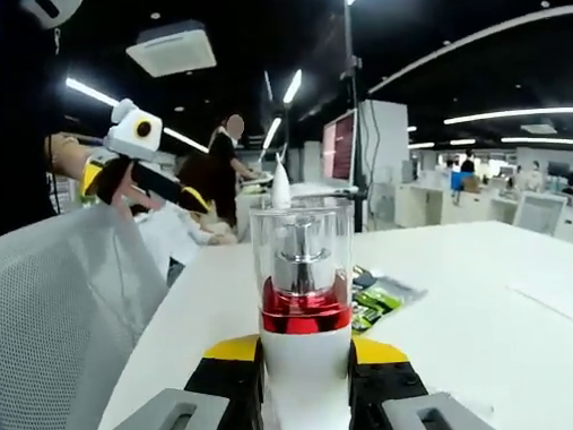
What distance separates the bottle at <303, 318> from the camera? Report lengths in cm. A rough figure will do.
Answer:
8 centimeters
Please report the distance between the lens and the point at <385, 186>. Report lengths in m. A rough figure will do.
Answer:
4.19 meters
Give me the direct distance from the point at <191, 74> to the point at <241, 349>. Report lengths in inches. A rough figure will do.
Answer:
171 inches
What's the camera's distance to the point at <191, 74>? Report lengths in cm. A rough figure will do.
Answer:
330 centimeters
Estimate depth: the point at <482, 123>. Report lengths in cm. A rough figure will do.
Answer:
399 centimeters
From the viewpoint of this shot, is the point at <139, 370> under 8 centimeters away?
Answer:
No
